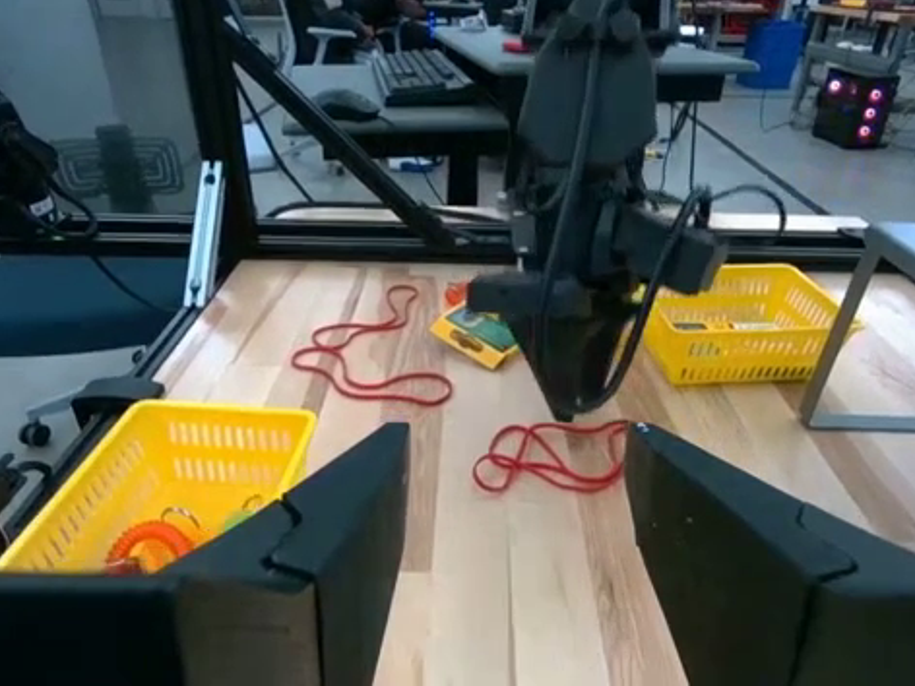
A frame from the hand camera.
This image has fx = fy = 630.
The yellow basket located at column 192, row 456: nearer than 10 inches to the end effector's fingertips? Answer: no
